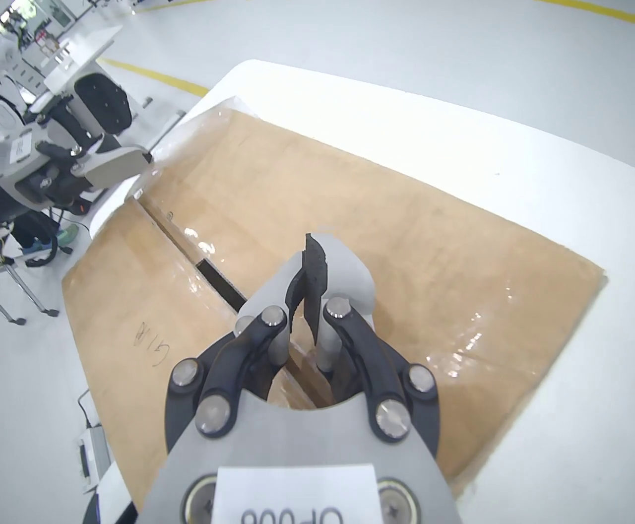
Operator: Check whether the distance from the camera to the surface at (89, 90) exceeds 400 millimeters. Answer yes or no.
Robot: No
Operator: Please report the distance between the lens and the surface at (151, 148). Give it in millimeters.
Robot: 1760
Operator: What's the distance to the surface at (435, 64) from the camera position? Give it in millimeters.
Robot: 1176
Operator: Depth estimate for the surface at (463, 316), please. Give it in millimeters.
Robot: 97
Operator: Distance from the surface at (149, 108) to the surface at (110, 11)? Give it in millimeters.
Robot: 4512
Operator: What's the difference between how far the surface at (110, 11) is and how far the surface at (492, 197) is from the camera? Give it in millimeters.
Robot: 3729
